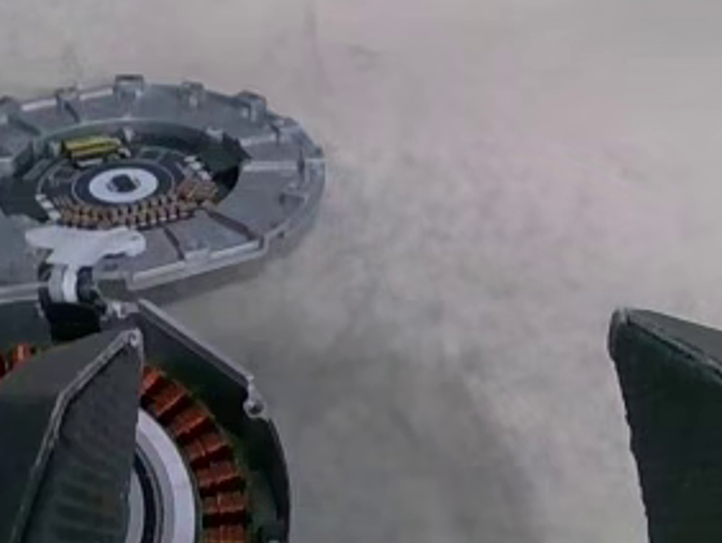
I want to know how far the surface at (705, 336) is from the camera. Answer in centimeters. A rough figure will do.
I'd estimate 10 cm.

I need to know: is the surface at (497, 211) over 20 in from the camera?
nope

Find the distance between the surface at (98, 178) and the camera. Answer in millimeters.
I'd say 233 mm.

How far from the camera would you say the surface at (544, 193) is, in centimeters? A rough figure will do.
25 cm or so.

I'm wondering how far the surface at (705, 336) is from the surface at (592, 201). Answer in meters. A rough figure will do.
Somewhere around 0.16 m.

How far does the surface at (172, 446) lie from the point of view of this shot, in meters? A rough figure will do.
About 0.18 m from the camera.

